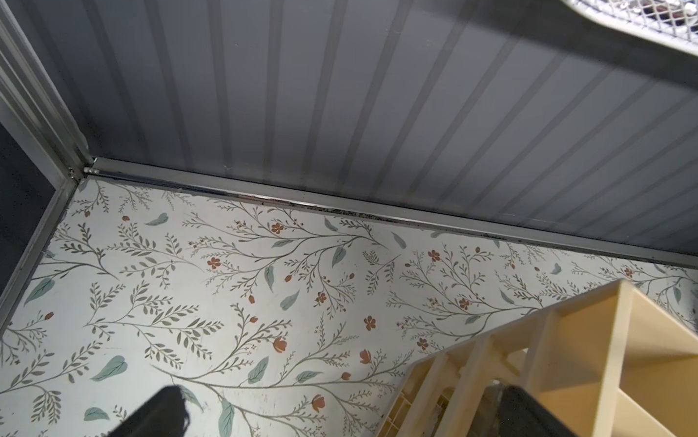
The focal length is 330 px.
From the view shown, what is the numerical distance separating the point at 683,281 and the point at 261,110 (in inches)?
30.36

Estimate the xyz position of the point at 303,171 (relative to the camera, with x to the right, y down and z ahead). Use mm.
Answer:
(-68, -66, 486)

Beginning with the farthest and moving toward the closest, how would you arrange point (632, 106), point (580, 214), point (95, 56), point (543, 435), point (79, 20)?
point (580, 214) → point (632, 106) → point (95, 56) → point (79, 20) → point (543, 435)

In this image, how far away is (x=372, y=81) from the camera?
1.181ft

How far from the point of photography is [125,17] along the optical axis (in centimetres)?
30.3

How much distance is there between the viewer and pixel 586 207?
1.805 ft

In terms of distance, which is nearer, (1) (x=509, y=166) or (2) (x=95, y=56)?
(2) (x=95, y=56)

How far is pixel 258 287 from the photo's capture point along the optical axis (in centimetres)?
41.1

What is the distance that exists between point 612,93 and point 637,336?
0.287 m

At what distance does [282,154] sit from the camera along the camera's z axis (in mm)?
458

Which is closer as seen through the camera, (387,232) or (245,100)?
(245,100)

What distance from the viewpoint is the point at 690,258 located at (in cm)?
66.5

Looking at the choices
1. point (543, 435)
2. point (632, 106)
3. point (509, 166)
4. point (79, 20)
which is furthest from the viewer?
point (509, 166)

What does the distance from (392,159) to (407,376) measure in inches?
10.25

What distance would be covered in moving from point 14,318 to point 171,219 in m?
0.175

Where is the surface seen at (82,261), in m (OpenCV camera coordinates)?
(-0.310, 0.046, 0.373)

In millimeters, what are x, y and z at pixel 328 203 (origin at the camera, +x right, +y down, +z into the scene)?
(-33, -22, 504)

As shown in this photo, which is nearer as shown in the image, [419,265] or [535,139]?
[535,139]

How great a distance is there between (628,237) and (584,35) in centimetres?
47.2

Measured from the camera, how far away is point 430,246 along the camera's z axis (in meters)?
0.506

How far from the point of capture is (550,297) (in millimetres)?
519

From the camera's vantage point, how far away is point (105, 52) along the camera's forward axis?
13.02 inches

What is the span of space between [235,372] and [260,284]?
97mm
